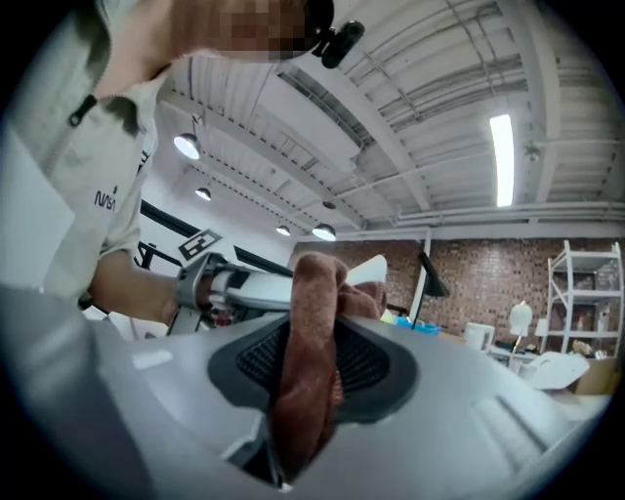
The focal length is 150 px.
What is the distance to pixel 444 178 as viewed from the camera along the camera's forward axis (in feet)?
5.74

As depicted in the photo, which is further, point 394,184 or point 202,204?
point 202,204

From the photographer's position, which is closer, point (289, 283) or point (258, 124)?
point (289, 283)

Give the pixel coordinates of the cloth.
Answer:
(311, 361)

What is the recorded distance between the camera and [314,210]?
4.65m

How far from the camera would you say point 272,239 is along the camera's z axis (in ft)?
19.55

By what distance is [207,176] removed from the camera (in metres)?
4.49

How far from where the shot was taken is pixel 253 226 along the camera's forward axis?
18.155ft

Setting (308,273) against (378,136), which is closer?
(308,273)

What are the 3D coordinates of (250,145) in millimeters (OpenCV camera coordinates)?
(-1241, -1929, 2424)

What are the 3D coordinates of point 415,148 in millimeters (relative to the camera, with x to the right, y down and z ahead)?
(1414, -1328, 1604)

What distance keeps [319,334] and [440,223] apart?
3358 millimetres

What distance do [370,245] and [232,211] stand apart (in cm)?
492.4

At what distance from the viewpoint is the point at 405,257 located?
108.96 inches

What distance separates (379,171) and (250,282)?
276.5 centimetres

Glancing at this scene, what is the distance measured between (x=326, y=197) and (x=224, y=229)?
403.5cm

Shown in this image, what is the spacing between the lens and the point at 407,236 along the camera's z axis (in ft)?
9.39

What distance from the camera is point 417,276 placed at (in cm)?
240.7
